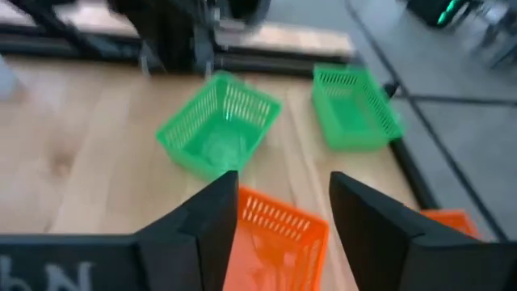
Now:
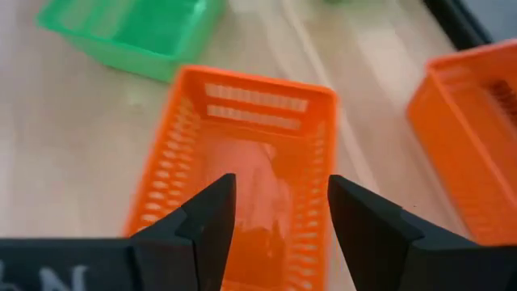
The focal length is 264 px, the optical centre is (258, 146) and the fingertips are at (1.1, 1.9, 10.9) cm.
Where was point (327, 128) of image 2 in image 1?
[320, 245]
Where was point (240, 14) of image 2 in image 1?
[271, 147]
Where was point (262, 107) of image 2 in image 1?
[277, 220]
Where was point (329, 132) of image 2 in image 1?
[321, 249]
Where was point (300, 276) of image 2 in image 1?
out of view
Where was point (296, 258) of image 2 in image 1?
out of view
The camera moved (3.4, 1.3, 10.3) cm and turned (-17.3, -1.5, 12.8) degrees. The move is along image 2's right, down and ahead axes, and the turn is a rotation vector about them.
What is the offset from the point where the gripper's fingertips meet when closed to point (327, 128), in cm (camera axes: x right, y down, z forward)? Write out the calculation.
Match in image 1: (320, 245)
Lens distortion: small, but there's too little parallax to triangulate reliably
Depth by eye ≈ 17.3 cm
Right of the camera = (x − centre x) × depth ÷ focal length = (327 − 258) × 17.3 ÷ 264 = 4.5 cm
Down from the camera = (y − centre y) × depth ÷ focal length = (128 − 146) × 17.3 ÷ 264 = -1.2 cm
From the fingertips = (right, down, depth) − fingertips = (4.5, -1.2, 17.3) − (1.1, 1.9, 10.9) = (3.4, -3.1, 6.4) cm
If I closed now, would that point be between the fingertips? no
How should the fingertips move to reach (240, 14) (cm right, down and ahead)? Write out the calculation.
Match in image 1: (271, 147)
Lens distortion: small
Without the rotation = (271, 147) rotated by (17.3, 1.5, -12.8) degrees = (269, 62)
Disparity in y = 62 − 14 = 48 px
Pixels from centre = 62 − 146 = -84 px
Depth = (focal length × move down − pixels from centre × move ahead) ÷ disparity = (264 × 1.3 − (-84) × 10.3) ÷ 48 = (343.2 − (-865.2)) ÷ 48 = 1208.4 ÷ 48 = 25.2 cm
Right of the camera = (x − centre x) × depth ÷ focal length = (240 − 258) × 25.2 ÷ 264 = -1.7 cm
Down from the camera = (y − centre y) × depth ÷ focal length = (14 − 146) × 25.2 ÷ 264 = -12.6 cm
From the fingertips = (right, down, depth) − fingertips = (-1.7, -12.6, 25.2) − (1.1, 1.9, 10.9) = (-2.8, -14.5, 14.3) cm
If I closed now, would that point be between the fingertips? no
